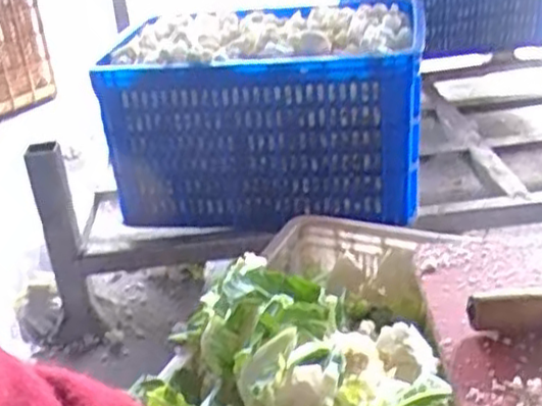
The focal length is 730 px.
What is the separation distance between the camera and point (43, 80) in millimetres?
2281

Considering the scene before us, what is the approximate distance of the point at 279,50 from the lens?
1079 mm

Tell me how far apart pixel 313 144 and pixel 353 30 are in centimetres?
23.4

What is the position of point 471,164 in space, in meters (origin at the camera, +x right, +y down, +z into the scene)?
(0.395, -0.075, 1.452)

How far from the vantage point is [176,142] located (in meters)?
1.15

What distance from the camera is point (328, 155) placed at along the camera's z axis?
1132 mm

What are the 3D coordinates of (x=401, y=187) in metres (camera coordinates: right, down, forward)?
(0.205, -0.025, 1.154)

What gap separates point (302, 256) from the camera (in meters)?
0.97

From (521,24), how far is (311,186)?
1305 millimetres

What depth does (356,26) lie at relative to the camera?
124.8 cm

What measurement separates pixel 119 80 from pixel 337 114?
0.34 meters

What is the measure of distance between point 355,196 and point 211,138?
243mm

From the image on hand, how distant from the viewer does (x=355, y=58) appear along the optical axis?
1.06m

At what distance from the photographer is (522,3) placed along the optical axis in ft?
6.77

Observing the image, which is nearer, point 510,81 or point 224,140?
point 224,140

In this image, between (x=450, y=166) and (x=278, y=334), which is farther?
(x=450, y=166)

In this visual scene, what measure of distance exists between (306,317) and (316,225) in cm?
28.6

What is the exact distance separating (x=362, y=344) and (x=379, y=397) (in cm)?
8.4

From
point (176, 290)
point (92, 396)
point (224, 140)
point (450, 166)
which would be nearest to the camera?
point (92, 396)

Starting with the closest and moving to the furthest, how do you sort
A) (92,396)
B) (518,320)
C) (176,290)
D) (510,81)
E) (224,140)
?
(92,396)
(518,320)
(224,140)
(176,290)
(510,81)

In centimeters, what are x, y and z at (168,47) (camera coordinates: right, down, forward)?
(-15.7, -23.9, 112.7)

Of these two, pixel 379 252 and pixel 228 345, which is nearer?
pixel 228 345

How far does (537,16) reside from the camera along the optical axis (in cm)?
215.1
